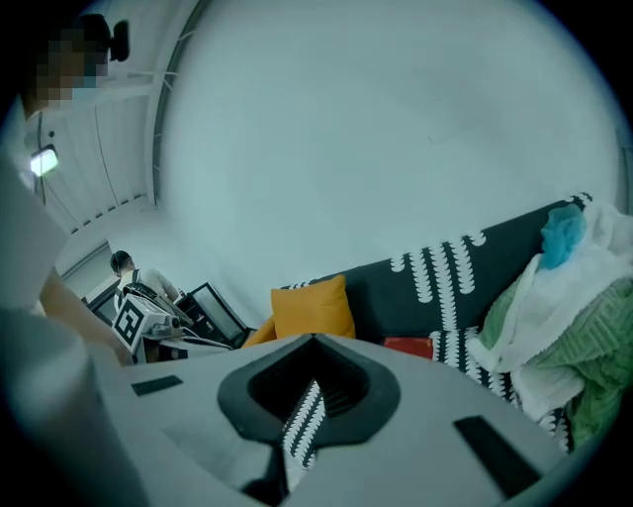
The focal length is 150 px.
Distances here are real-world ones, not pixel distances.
Q1. How far would I have to move to get from the spot at (203, 192) to the spot at (347, 290) in a straight line?
A1. 110.2 centimetres

Q2. Quick one: depth of the spot at (308, 214)?
A2. 56.2 centimetres

Q3. In terms of depth, which comes first from the camera: the spot at (232, 165) or the spot at (391, 162)?
A3. the spot at (391, 162)

Q4. delta depth the spot at (216, 184) vs the spot at (344, 233)?
A4. 21.3 centimetres

Q5. What's the depth of the spot at (347, 290) in this frame?
A5. 56.7 centimetres

